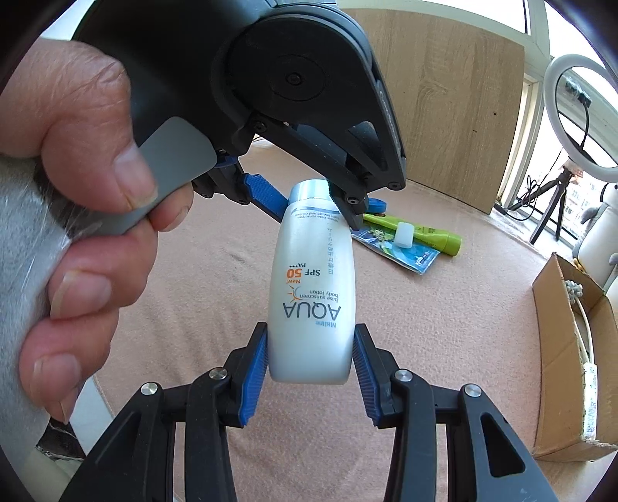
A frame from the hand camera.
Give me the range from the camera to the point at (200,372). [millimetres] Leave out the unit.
158

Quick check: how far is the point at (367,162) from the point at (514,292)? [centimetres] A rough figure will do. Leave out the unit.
29

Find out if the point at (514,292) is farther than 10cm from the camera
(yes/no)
yes

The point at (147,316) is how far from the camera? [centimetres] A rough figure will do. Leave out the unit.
19

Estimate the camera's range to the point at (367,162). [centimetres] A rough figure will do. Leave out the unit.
9

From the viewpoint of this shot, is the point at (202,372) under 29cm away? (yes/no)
yes

